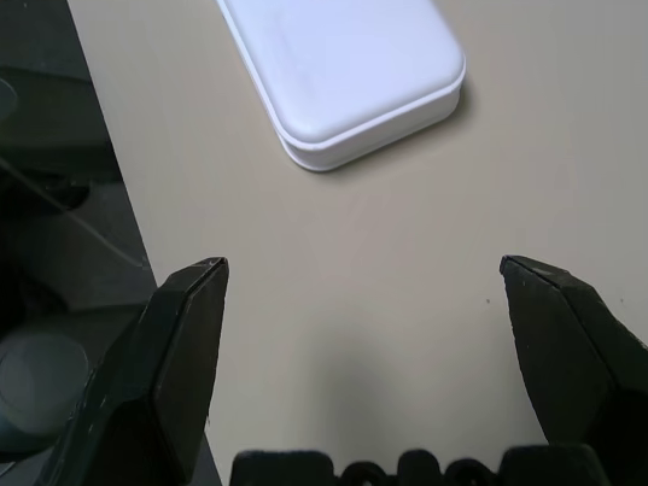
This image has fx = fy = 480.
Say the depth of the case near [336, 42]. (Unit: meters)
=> About 0.207 meters from the camera.
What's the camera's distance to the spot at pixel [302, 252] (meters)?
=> Estimated at 0.206 meters.
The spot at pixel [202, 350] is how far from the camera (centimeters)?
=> I'd estimate 9.9 centimeters.
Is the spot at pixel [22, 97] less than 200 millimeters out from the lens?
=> no
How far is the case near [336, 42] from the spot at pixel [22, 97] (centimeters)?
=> About 32.2 centimeters apart.
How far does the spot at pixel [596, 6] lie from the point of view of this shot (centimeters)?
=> About 22.5 centimeters from the camera.
